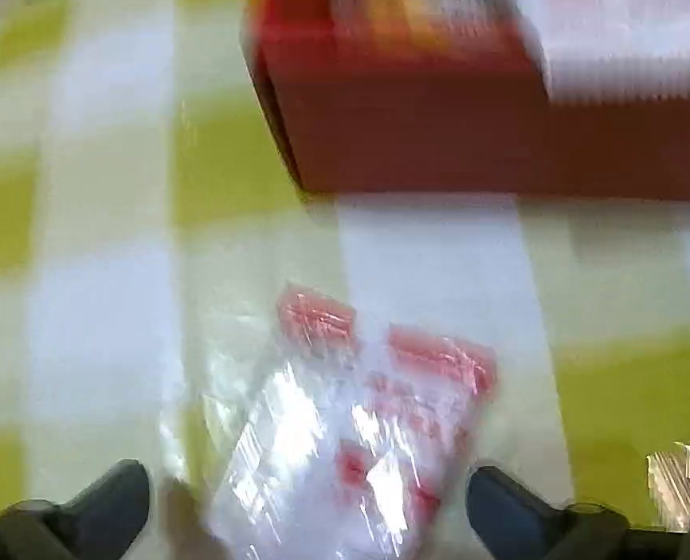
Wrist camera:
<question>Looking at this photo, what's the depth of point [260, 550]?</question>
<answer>The camera is 14.7 centimetres from point [260, 550].</answer>
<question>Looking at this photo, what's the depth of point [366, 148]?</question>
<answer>The camera is 15.7 centimetres from point [366, 148].</answer>
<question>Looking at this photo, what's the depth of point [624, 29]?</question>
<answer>The camera is 11.1 centimetres from point [624, 29].</answer>
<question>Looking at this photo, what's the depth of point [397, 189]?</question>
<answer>The camera is 17.6 centimetres from point [397, 189].</answer>
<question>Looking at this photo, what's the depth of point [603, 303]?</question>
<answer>The camera is 16.3 centimetres from point [603, 303].</answer>
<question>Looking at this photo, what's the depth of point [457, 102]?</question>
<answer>The camera is 13.7 centimetres from point [457, 102].</answer>
